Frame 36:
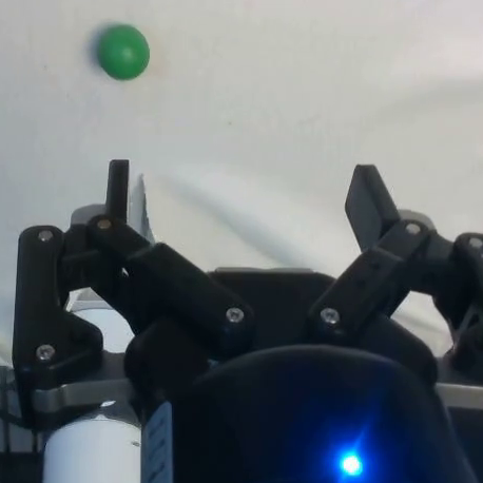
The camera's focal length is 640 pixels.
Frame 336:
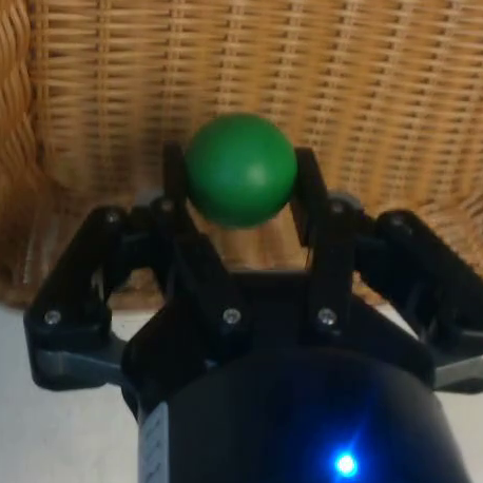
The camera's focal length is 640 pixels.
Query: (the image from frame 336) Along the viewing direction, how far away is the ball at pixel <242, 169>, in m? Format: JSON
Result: {"result_m": 0.196}
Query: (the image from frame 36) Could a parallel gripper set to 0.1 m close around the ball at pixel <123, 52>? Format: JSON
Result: {"result": true}
